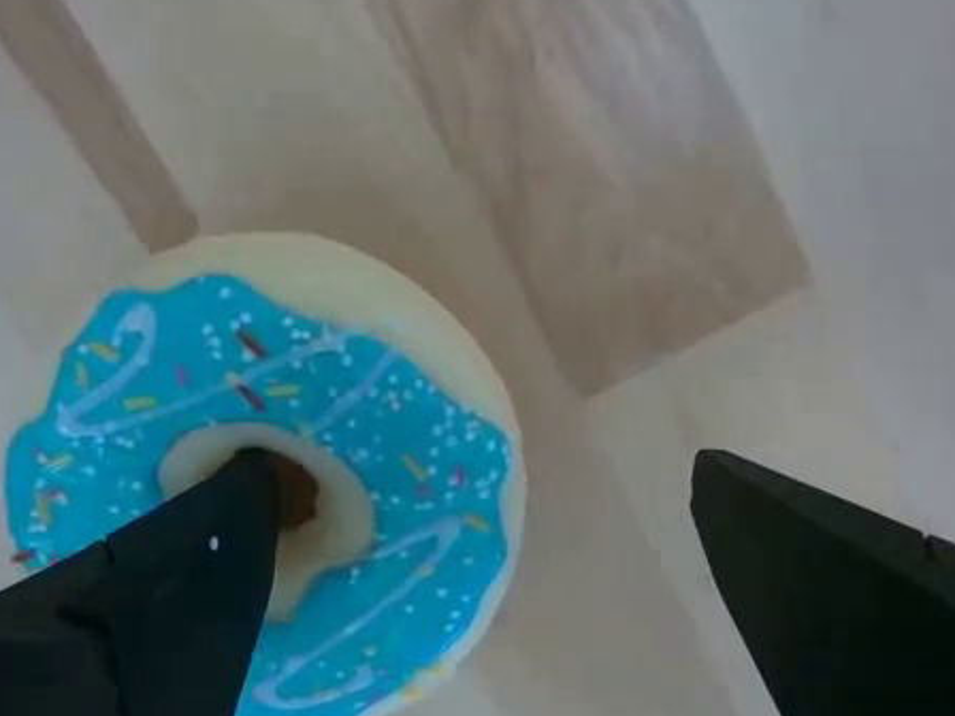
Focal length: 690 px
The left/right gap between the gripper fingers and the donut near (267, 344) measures 33 mm to the left.
